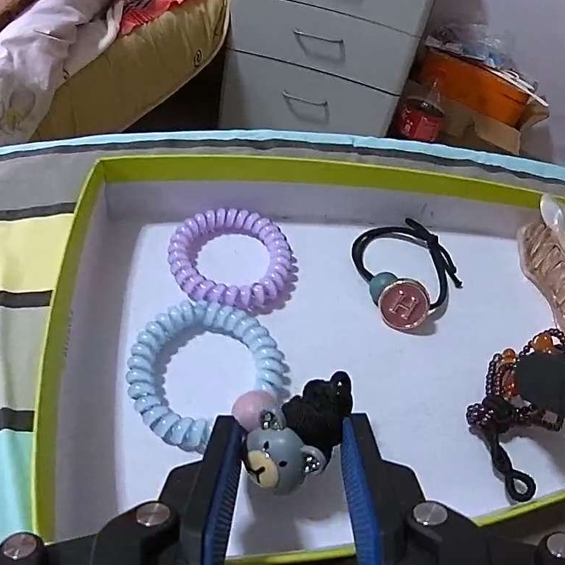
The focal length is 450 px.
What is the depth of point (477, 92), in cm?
94.3
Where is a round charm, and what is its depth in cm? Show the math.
Position in the image: (402, 302)
Endpoints: (377, 304), (429, 304)
Apparent size = 429 - 377 = 52 px
Actual size ≈ 2.1 cm
Depth = focal length * actual size / apparent size = 450 * 2.1 / 52 = 18.2 cm
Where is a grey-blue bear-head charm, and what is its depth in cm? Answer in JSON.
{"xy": [281, 461], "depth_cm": 10.7}
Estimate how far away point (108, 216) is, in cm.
18.2
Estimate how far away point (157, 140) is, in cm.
22.8
